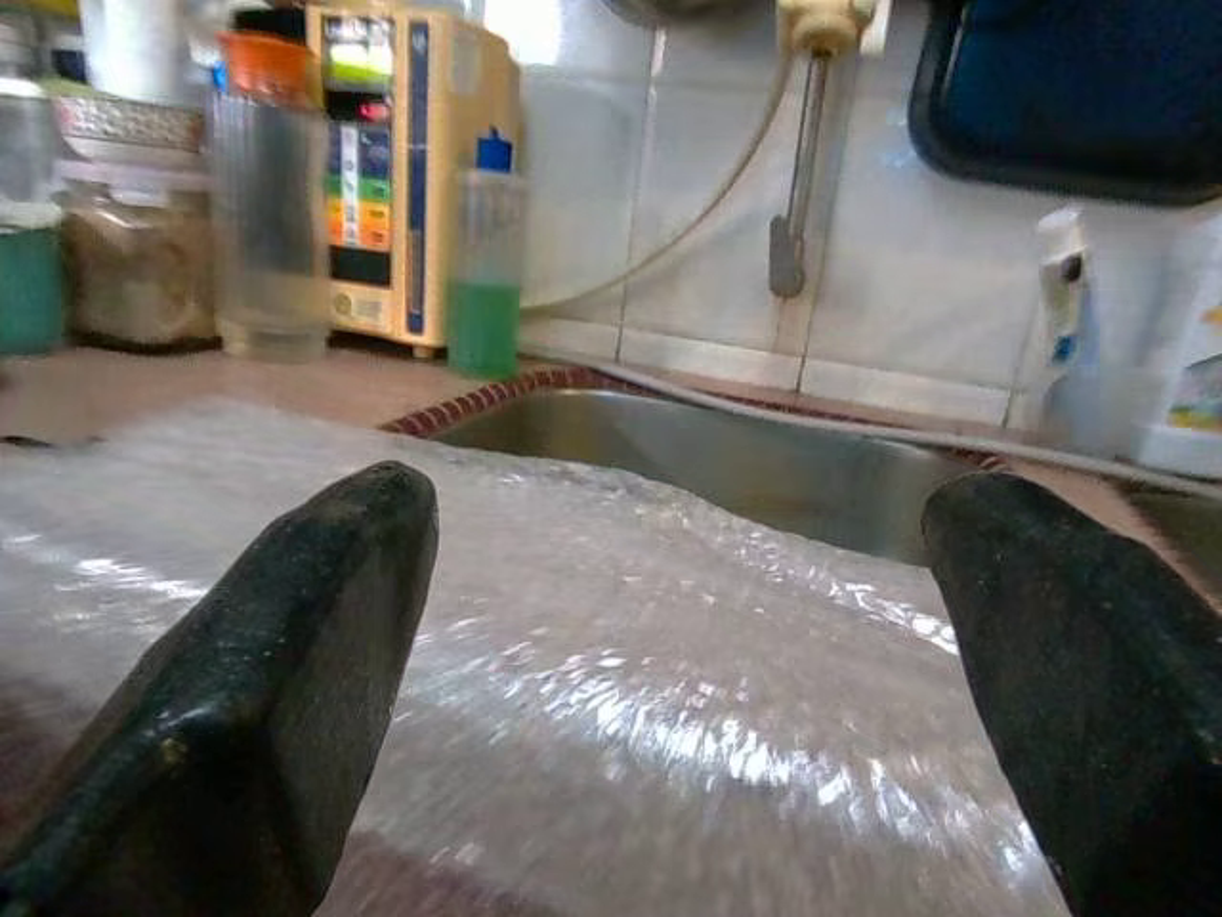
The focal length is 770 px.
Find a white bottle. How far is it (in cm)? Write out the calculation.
Position in the image: (1177, 434)
Edges: (1176, 239), (1176, 470)
Span in the image = 470 − 239 = 231 px
Actual span ≈ 18.4 cm
Depth = focal length × actual span ÷ span in the image = 770 × 18.4 ÷ 231 = 61.3 cm
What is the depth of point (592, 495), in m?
0.360
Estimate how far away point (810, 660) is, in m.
0.255
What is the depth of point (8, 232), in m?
0.527
